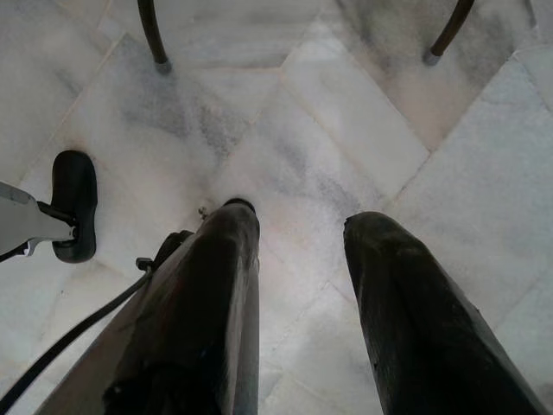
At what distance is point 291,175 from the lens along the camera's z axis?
2.123 feet

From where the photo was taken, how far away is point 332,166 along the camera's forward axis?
25.55 inches

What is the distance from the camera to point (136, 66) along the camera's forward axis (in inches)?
24.24

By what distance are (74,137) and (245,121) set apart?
0.310 meters

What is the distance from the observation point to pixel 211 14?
2.011 feet

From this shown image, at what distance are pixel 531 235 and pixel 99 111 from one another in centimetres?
86.3

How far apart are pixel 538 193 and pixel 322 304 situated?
48.0 cm

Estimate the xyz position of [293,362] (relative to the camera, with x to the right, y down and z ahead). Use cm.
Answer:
(3.3, 31.9, 68.3)

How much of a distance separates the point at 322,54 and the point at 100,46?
39.6cm

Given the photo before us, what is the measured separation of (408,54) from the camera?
0.637m

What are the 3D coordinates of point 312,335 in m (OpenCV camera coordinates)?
(0.070, 0.262, 0.679)

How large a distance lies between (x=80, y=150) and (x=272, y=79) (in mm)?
371

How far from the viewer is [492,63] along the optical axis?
648mm

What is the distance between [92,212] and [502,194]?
778 millimetres

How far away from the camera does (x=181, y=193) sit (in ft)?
2.102

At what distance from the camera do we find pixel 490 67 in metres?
0.648

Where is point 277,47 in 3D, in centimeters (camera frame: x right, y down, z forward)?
(0.2, -27.7, 62.5)

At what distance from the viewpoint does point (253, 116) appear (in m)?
0.634
